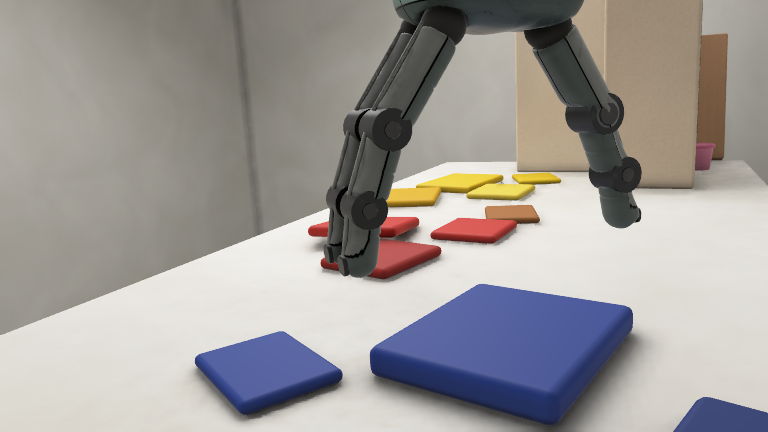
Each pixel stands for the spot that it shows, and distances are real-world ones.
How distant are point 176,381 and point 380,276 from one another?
0.340 meters

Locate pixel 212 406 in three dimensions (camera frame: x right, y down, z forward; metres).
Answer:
(-0.148, 0.164, 0.521)

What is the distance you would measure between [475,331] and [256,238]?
66.9 centimetres

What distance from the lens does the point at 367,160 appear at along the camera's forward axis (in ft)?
0.809

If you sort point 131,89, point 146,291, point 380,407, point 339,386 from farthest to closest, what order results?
point 131,89 > point 146,291 > point 339,386 > point 380,407

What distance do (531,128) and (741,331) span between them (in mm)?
1236

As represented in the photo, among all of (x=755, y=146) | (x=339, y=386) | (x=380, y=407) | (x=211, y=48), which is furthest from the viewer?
(x=211, y=48)

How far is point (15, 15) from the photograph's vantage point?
91.18 inches

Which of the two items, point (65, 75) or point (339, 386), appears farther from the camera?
point (65, 75)

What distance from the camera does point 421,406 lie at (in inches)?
19.73

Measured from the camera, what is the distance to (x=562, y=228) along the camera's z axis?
3.572 ft

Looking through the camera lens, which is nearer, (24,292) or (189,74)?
(24,292)

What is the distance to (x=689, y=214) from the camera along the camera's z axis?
114.1 centimetres

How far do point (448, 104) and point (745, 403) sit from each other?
8.900 feet

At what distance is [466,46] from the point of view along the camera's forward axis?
2994mm

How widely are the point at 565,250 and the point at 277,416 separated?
591 mm

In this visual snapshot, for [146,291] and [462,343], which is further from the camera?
[146,291]

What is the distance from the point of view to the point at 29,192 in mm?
2389

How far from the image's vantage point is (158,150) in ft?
9.824

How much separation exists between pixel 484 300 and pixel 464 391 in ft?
0.571

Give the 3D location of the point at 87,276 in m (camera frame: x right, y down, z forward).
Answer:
(-1.298, 0.265, 2.644)

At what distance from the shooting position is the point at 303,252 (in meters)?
1.026

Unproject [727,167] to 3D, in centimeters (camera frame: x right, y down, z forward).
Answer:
(96.0, -13.6, 168.7)
